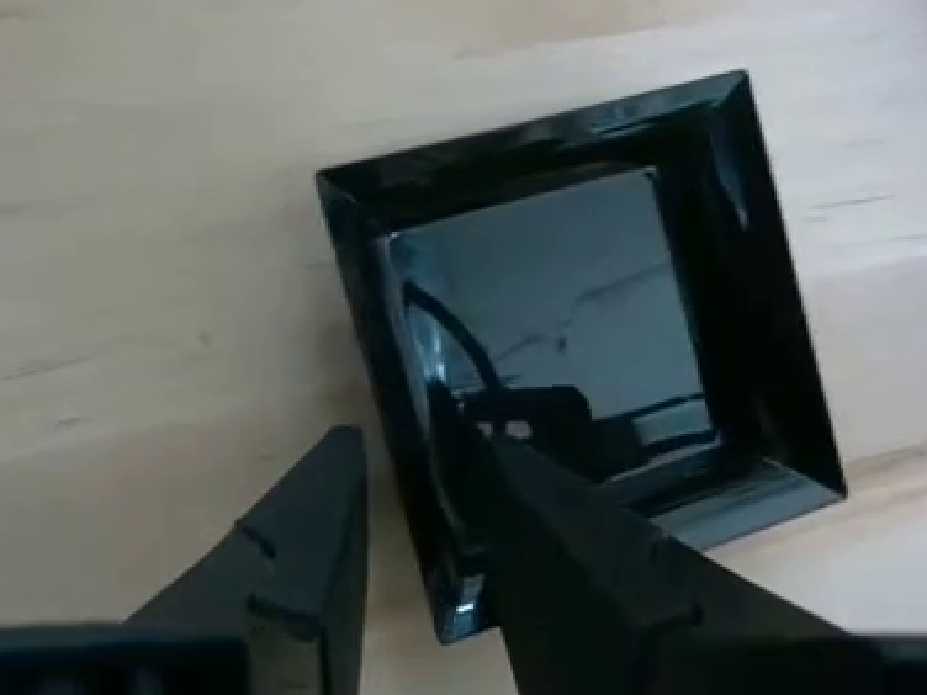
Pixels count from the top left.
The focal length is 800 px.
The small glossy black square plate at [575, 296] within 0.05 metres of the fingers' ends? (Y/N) Y
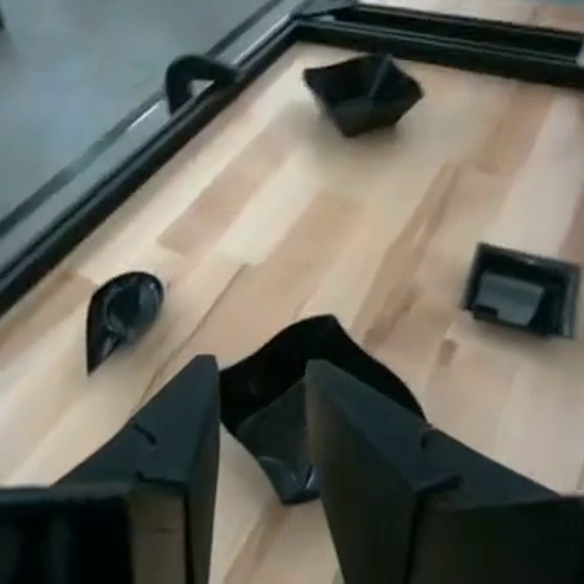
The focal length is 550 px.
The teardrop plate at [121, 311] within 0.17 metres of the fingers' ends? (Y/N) N
